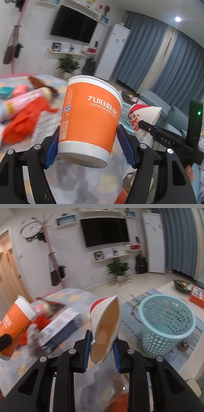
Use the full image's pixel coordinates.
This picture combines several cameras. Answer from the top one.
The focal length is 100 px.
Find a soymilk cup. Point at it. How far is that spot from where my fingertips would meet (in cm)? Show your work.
Where the fingertips would meet: pixel (90, 127), depth ≈ 13.1 cm
Soymilk cup: pixel (89, 119), depth ≈ 9.1 cm
Ahead = object depth − fingertip depth = 9.1 − 13.1 = -4.0 cm
Right of the fingertips ≈ -0.1 cm
Down from the fingertips ≈ -1.9 cm
Total distance = √(ahead² + right² + down²) = √((-4.0)² + (-0.1)² + (-1.9)²) = 4.4 cm
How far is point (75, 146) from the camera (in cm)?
7.8
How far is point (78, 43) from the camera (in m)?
1.985
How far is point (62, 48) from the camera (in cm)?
179.6
